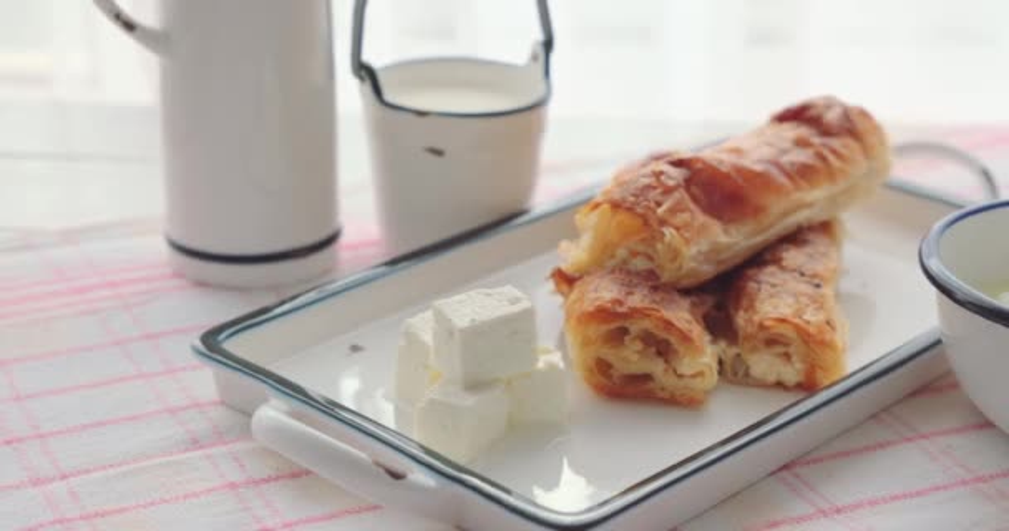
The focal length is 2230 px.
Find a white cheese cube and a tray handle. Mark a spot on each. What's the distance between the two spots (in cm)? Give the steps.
White cheese cube: pixel (485, 336), depth ≈ 60.9 cm
Tray handle: pixel (350, 463), depth ≈ 59.3 cm
Offset across the image ≈ 4.9 cm
Depth offset = 60.9 - 59.3 = 1.6 cm
Distance = sqrt(offset across the image^2 + depth offset^2) = sqrt(4.9^2 + 1.6^2) = 5.2 cm
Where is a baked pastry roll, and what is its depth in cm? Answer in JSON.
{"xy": [731, 194], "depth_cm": 69.8}
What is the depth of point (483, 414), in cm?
61.2
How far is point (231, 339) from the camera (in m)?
0.66
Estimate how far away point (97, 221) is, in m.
0.79
